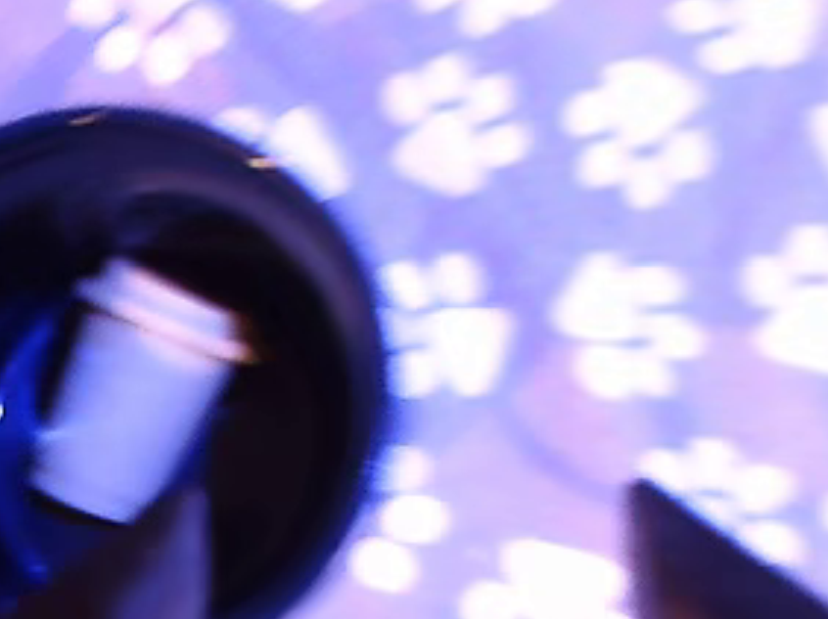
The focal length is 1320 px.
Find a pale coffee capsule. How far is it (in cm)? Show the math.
Pixel: (124, 382)
Opposite edges: (66, 506), (180, 287)
Apparent size = √((180 - 66)² + (506 - 287)²) = 247 px
Physical size ≈ 3.9 cm
Distance from the camera = focal length · physical size / apparent size = 1320 · 3.9 / 247 = 20.8 cm
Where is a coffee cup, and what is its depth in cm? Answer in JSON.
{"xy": [342, 350], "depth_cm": 18.7}
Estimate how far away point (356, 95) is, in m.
0.294
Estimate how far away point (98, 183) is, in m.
0.194
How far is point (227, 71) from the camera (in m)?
0.293
